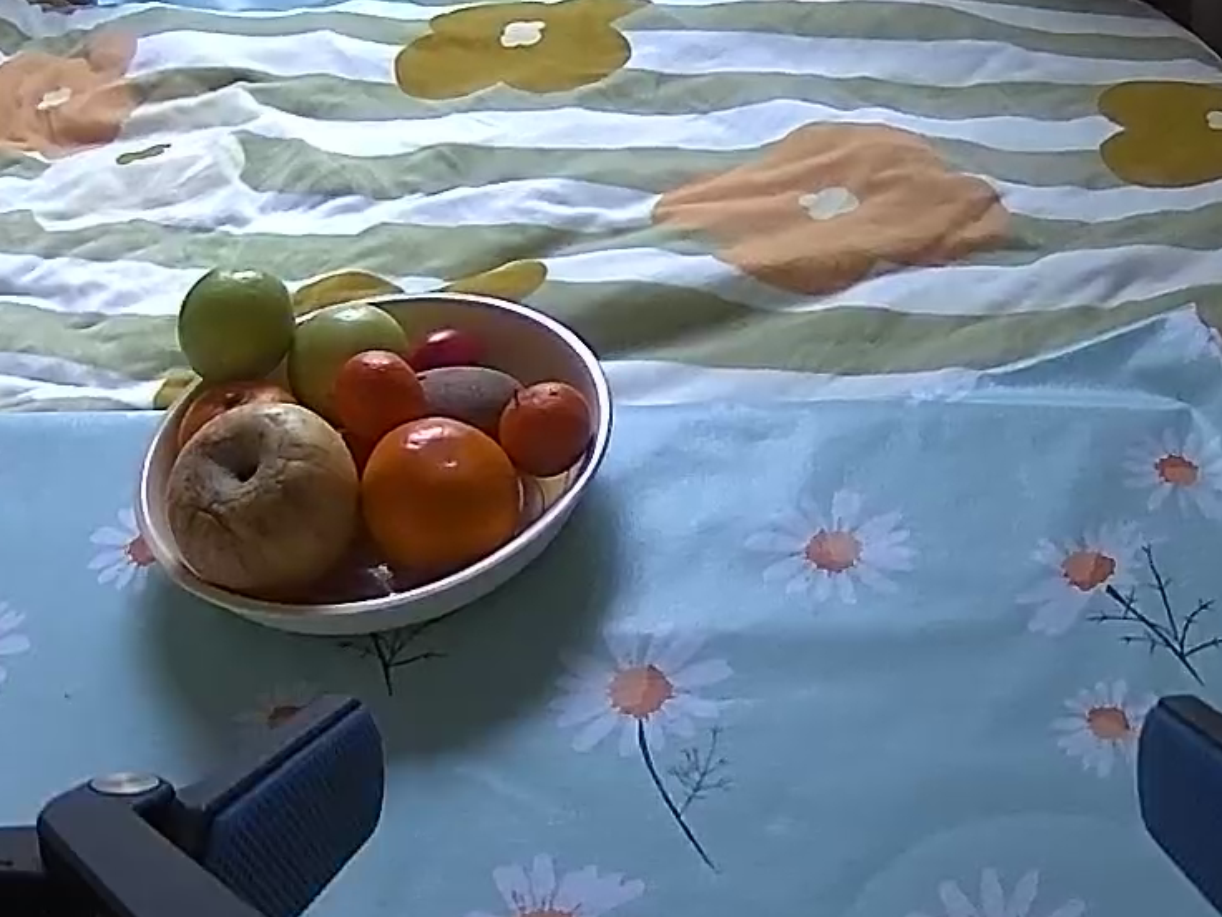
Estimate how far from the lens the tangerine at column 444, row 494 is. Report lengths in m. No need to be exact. around 0.44 metres
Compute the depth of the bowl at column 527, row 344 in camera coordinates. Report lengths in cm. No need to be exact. around 55 centimetres
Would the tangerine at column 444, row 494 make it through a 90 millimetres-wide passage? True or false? true
